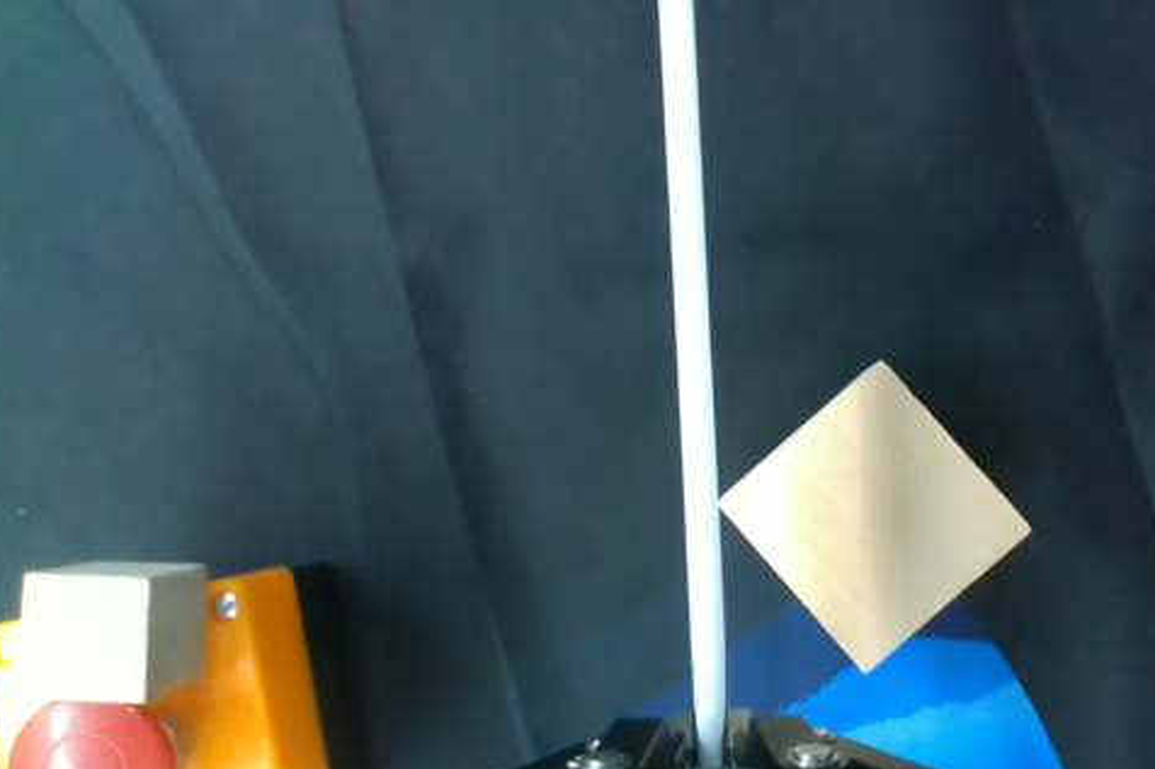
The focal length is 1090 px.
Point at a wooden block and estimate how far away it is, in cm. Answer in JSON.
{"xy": [869, 510], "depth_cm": 28.8}
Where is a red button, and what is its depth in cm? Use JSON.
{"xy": [93, 755], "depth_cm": 26.2}
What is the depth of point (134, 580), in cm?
25.7
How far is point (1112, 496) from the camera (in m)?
0.344
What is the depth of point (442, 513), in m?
0.347
